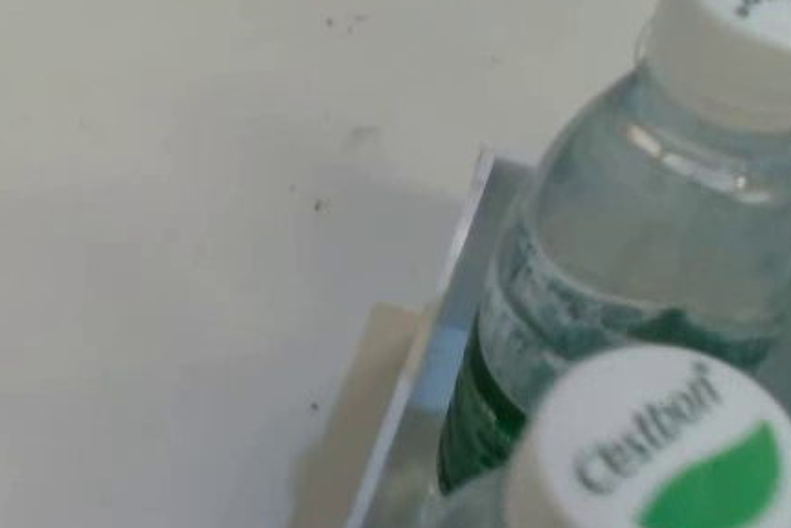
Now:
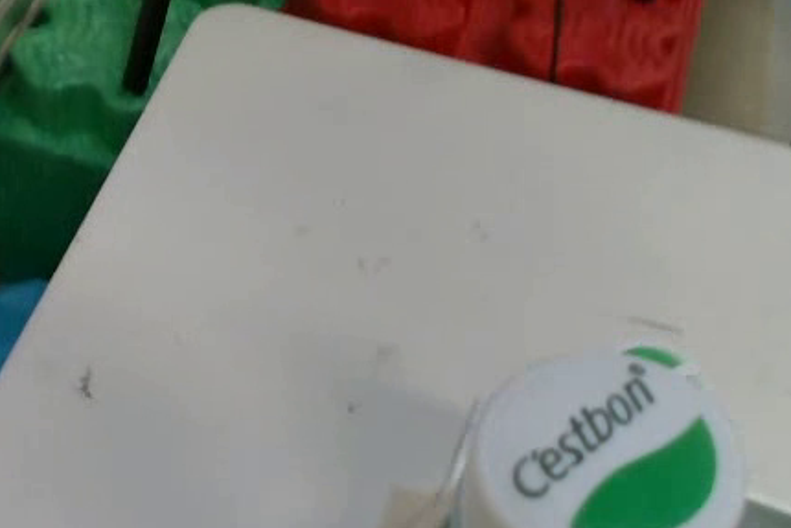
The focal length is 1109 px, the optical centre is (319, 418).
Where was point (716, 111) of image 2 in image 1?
out of view
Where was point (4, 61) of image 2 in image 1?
out of view
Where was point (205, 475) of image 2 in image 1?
[119, 297]
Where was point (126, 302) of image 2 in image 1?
[13, 79]
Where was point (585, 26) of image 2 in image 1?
out of view
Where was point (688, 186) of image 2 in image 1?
out of view
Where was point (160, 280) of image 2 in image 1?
[61, 51]
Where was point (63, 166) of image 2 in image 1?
out of view
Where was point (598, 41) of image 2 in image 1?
out of view
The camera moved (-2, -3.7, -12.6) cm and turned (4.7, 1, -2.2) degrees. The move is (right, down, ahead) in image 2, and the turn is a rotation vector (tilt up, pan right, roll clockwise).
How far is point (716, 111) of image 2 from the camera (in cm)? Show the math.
Same point in image 1: out of view, so can't triangulate
Depth by eye ≈ 152.7 cm
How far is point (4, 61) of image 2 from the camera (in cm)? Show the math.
Same point in image 1: out of view, so can't triangulate
Depth by eye ≈ 76.1 cm
